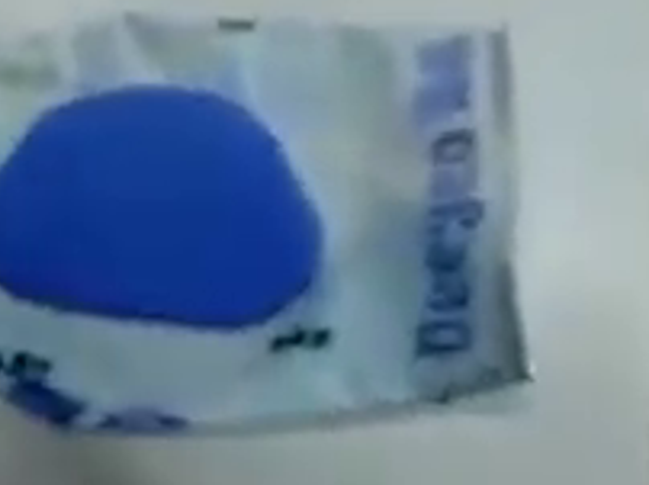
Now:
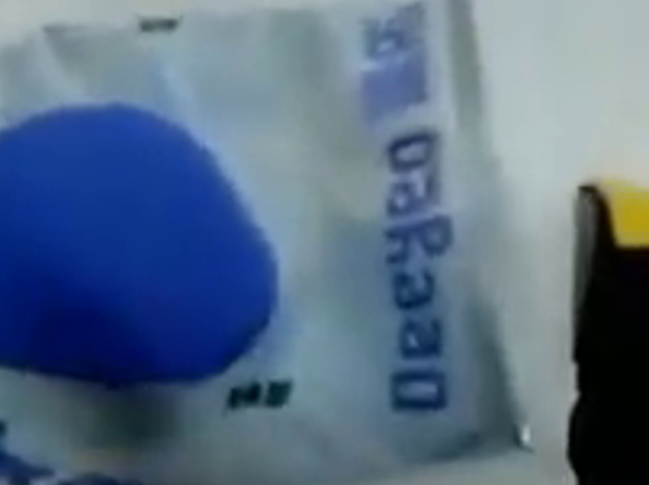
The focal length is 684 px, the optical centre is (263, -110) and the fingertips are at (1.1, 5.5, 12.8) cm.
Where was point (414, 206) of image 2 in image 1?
[454, 190]
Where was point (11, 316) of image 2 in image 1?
[62, 266]
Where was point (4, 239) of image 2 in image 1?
[59, 197]
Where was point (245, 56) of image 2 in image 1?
[314, 61]
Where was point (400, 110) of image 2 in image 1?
[445, 116]
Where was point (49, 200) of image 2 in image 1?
[110, 166]
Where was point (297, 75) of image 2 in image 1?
[358, 81]
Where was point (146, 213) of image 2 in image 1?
[207, 185]
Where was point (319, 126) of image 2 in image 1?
[376, 125]
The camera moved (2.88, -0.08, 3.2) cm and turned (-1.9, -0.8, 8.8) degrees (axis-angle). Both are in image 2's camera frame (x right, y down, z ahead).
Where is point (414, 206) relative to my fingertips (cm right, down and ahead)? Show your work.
Same point in image 1: (454, 190)
Lens distortion: too large to triangulate
Estimated depth ≈ 11.8 cm
Right of the camera ≈ 2.9 cm
Down from the camera ≈ 6.0 cm
From the fingertips = (right, down, depth) − fingertips = (2.9, 6.0, 11.8) − (1.1, 5.5, 12.8) = (1.8, 0.5, -1.0) cm
Between the fingers? yes
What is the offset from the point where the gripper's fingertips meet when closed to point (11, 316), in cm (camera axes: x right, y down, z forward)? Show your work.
Same point in image 1: (62, 266)
Lens distortion: too large to triangulate
Estimated depth ≈ 14.1 cm
Right of the camera ≈ -6.4 cm
Down from the camera ≈ 10.9 cm
From the fingertips = (right, down, depth) − fingertips = (-6.4, 10.9, 14.1) − (1.1, 5.5, 12.8) = (-7.5, 5.4, 1.3) cm
Between the fingers? no
